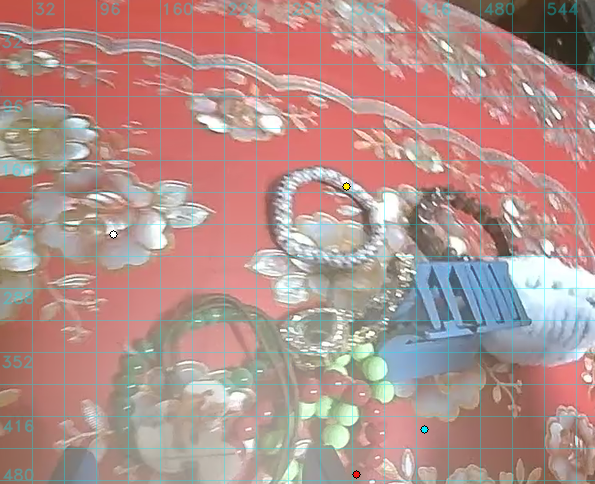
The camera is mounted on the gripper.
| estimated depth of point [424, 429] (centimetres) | 19.9 |
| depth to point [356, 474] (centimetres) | 17.3 |
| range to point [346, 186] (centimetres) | 25.6 |
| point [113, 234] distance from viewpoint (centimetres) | 19.8 |
